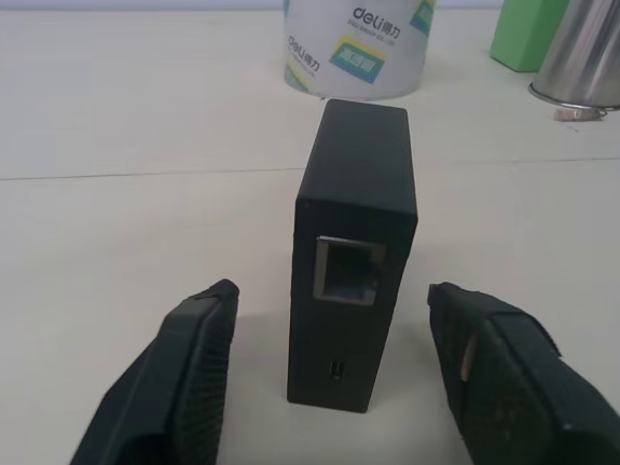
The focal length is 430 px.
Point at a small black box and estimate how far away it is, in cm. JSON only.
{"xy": [353, 254], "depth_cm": 7.8}
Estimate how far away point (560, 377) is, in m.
0.062
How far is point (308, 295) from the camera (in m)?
0.083
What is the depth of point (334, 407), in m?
0.101
